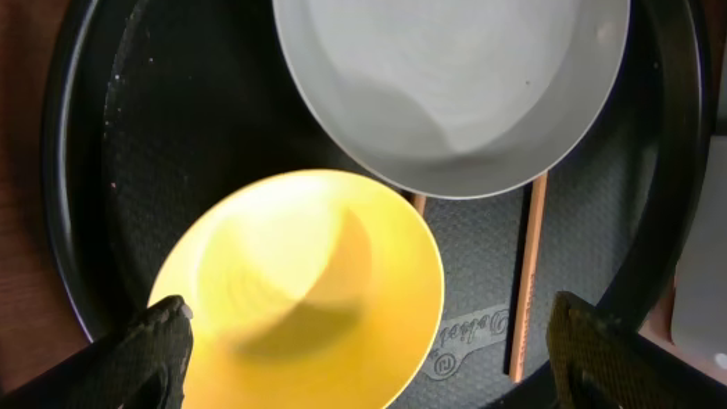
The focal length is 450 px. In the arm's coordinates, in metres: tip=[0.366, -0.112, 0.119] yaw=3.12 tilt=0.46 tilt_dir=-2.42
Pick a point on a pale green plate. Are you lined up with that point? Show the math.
Pale green plate: at (448, 35)
Going straight down, the gripper lands at: (282, 201)
Error right in the picture: about 0.088 m
Error up in the picture: about 0.078 m
Picture right, in the arm's axes = (cos(yaw), sin(yaw)) = (cos(3.12), sin(3.12)) = (-1.000, 0.022)
Picture up, in the arm's axes = (-sin(yaw), cos(yaw)) = (-0.022, -1.000)
Move = error right * picture right + error up * picture up = 0.088 * (-1.000, 0.022) + 0.078 * (-0.022, -1.000) = (-0.090, -0.076) m
Goal = tip + move = (0.366, -0.112) + (-0.090, -0.076) = (0.276, -0.188) m
Length of the move = sqrt((-0.090)^2 + (-0.076)^2) = 0.118 m
Lined up (within 0.02 m)? 0.118 >= 0.02, so no
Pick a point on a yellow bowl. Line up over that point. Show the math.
Yellow bowl: at (297, 284)
Going straight down, the gripper lands at: (282, 201)
Error right in the picture: about 0.008 m
Error up in the picture: about -0.046 m
Picture right, in the arm's axes = (cos(yaw), sin(yaw)) = (cos(3.12), sin(3.12)) = (-1.000, 0.022)
Picture up, in the arm's axes = (-sin(yaw), cos(yaw)) = (-0.022, -1.000)
Move = error right * picture right + error up * picture up = 0.008 * (-1.000, 0.022) + (-0.046) * (-0.022, -1.000) = (-0.007, 0.046) m
Goal = tip + move = (0.366, -0.112) + (-0.007, 0.046) = (0.359, -0.066) m
Length of the move = sqrt((-0.007)^2 + 0.046^2) = 0.047 m
Lined up before the move (within 0.02 m)? 0.047 >= 0.02, so no
